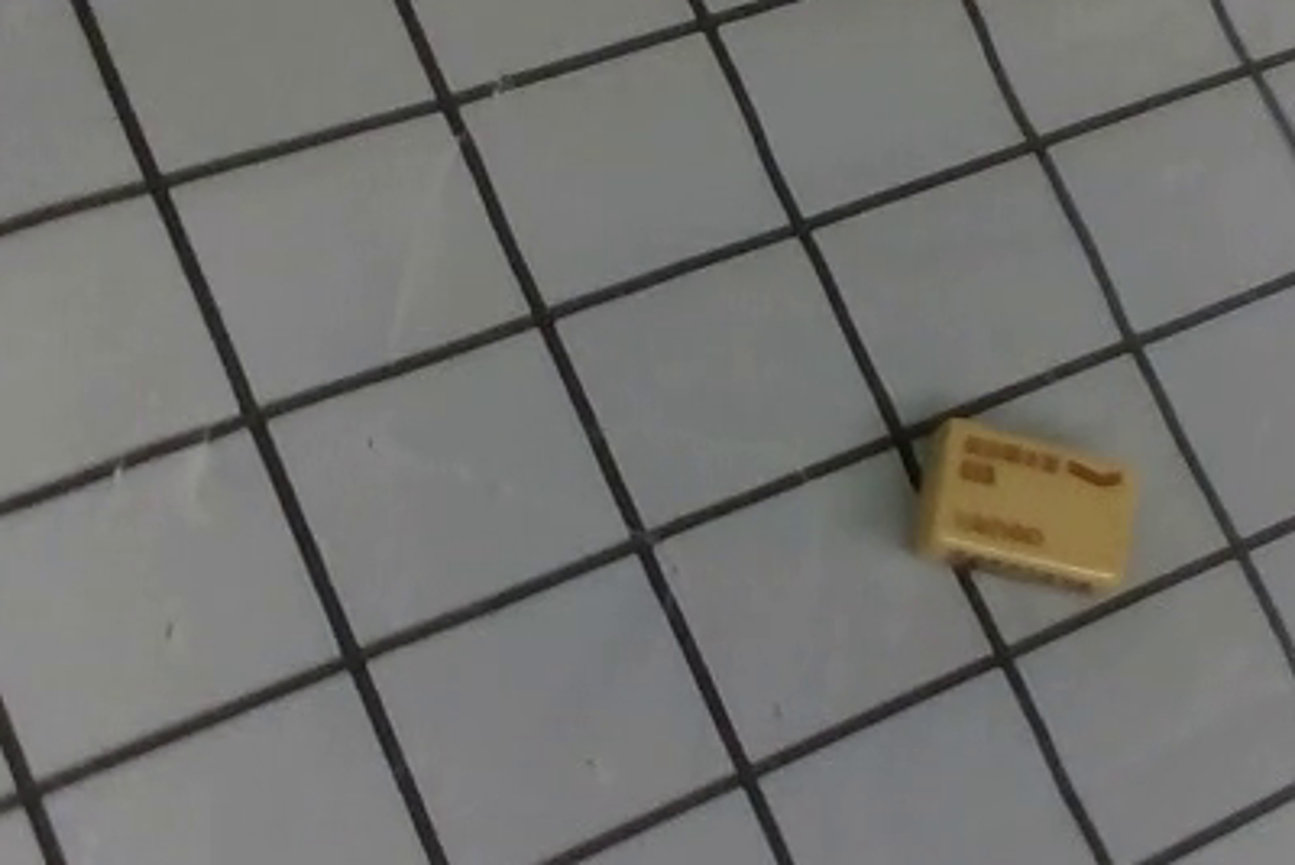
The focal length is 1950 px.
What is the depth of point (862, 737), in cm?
31.8
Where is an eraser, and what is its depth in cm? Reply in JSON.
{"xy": [1031, 503], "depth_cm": 32.7}
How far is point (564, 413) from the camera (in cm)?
32.2
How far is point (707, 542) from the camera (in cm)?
32.1
